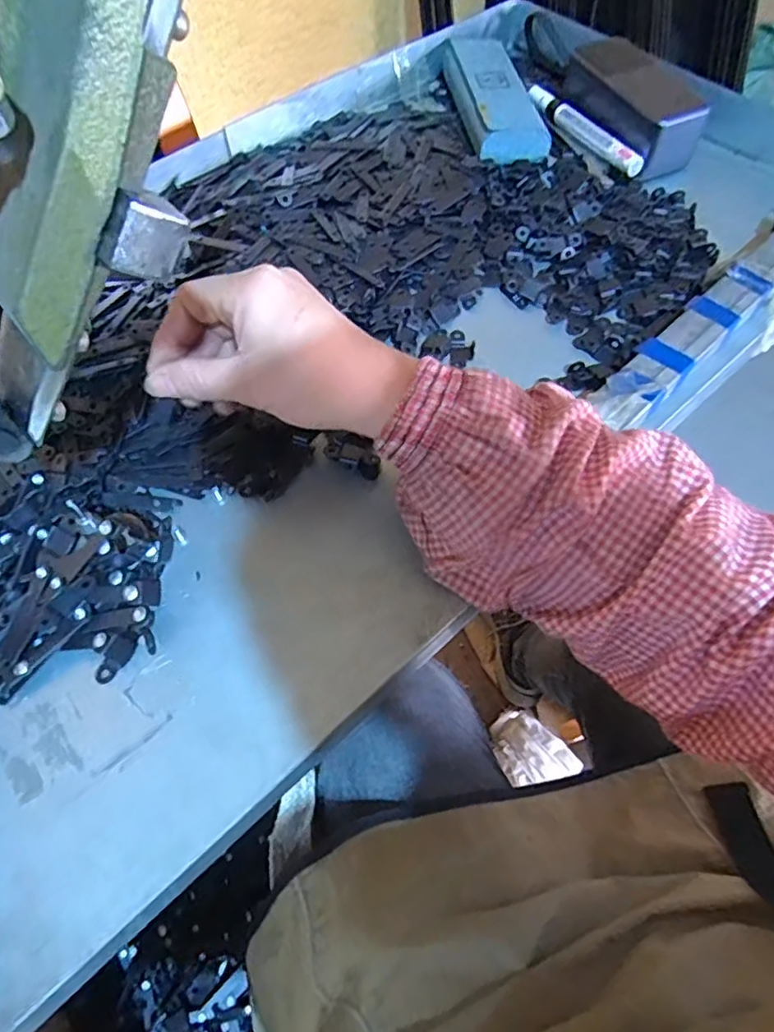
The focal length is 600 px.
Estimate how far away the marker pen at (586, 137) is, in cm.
50.9
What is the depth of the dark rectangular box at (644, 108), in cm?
50.1
